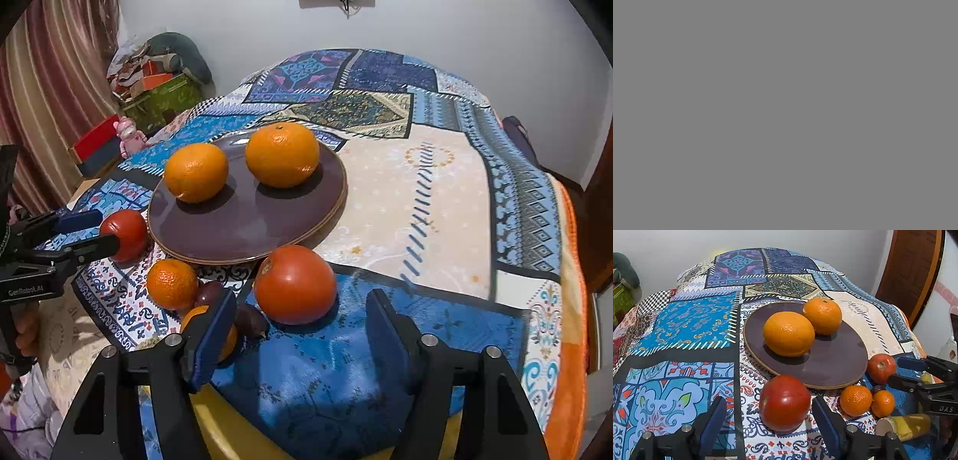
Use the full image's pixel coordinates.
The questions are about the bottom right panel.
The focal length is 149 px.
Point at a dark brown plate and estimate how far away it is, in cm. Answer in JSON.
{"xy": [837, 361], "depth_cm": 19.8}
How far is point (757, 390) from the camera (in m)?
0.160
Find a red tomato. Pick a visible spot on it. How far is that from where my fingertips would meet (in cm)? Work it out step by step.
Where the fingertips would meet: pixel (770, 398), depth ~ 13.1 cm
Red tomato: pixel (784, 403), depth ~ 11.1 cm
Forward = object depth - fingertip depth = 11.1 - 13.1 = -2.0 cm
Right of the fingertips ~ 1.1 cm
Down from the fingertips ~ -0.1 cm
Total distance = sqrt(forward**2 + right**2 + down**2) = sqrt((-2.0)**2 + 1.1**2 + (-0.1)**2) = 2.3 cm
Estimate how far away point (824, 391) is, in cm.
16.4
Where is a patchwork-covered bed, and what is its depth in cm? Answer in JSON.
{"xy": [692, 324], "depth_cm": 23.5}
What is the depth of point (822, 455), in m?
0.107
